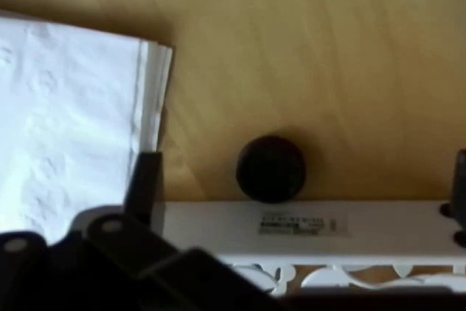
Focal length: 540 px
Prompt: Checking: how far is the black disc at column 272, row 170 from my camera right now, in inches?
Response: 9.3 inches

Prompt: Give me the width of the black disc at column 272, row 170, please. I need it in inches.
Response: 1.2 inches

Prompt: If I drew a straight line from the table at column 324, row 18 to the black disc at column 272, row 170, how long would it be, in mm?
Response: 69 millimeters

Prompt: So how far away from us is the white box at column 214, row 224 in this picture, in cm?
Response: 24.1 centimeters

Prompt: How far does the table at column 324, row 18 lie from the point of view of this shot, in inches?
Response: 8.3 inches

